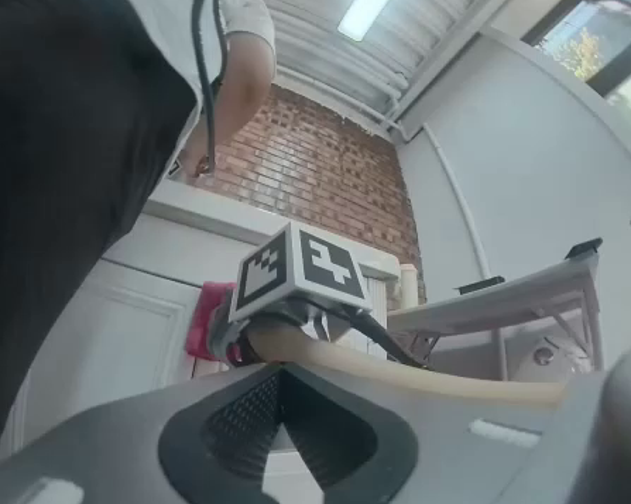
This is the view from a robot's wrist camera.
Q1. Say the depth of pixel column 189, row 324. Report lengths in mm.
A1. Approximately 256 millimeters

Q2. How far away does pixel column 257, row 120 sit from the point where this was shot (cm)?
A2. Approximately 121.7 centimeters

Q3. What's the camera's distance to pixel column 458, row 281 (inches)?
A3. Approximately 46.4 inches

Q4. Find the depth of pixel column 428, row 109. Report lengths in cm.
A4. Approximately 165.5 centimeters

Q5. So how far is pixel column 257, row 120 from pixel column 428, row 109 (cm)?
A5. Approximately 152.1 centimeters

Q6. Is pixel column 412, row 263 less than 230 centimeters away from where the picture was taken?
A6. Yes

